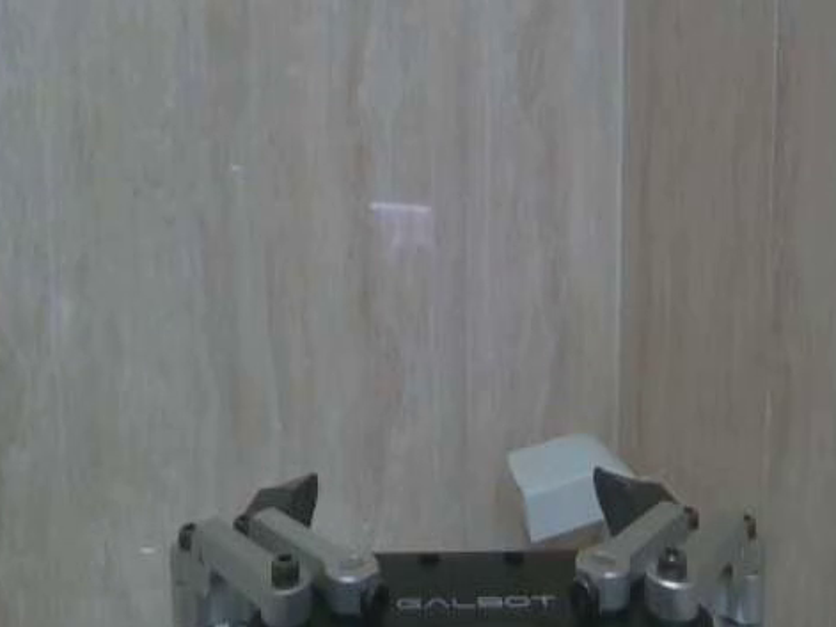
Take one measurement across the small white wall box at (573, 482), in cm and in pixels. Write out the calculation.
True span ≈ 8.9 cm
Edges: (561, 437), (586, 526)
Span in pixels = sqrt((586 - 561)^2 + (526 - 437)^2) = 92 px
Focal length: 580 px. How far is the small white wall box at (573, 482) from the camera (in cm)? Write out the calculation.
Depth = focal length * true span / span in pixels = 580 * 8.9 / 92 = 56.1 cm
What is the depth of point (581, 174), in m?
0.658
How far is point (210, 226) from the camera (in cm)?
60.5
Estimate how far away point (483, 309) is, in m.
0.644
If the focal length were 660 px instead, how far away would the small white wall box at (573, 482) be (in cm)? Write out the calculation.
Depth = focal length * true span / span in pixels = 660 * 8.9 / 92 = 63.8 cm
